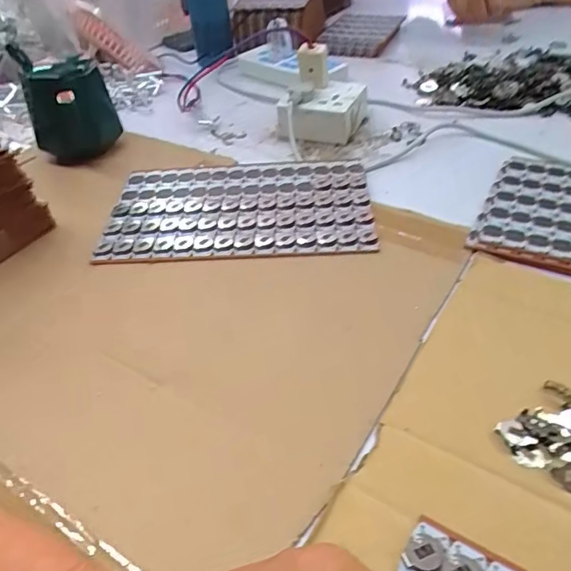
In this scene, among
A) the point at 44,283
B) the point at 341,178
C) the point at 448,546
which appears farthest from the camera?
the point at 341,178

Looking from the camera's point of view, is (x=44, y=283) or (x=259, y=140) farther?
(x=259, y=140)

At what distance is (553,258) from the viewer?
0.400m

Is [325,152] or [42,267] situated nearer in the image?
[42,267]

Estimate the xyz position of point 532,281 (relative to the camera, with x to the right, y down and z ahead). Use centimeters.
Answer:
(19.1, -0.3, 38.8)

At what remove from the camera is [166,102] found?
755 mm

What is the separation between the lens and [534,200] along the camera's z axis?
0.462m

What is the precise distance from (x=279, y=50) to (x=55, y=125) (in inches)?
13.23

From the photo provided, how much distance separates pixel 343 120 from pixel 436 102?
0.163 meters

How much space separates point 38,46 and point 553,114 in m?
0.716

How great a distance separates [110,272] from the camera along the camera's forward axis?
1.423ft

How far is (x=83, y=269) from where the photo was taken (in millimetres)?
436

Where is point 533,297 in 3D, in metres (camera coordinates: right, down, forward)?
(0.187, 0.009, 0.378)

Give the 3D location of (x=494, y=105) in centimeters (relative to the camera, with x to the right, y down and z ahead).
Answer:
(26.1, -22.5, 62.7)

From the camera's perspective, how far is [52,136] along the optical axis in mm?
656

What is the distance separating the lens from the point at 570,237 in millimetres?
416

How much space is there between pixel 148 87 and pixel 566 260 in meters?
0.605

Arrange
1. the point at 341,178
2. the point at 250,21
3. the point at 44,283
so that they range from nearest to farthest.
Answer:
the point at 44,283 → the point at 341,178 → the point at 250,21

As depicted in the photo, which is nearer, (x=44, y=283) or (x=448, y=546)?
(x=448, y=546)

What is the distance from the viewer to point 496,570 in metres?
0.236

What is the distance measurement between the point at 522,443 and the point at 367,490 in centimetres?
9.3

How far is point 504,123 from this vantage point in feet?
1.984

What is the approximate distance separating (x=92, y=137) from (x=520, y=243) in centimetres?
53.0
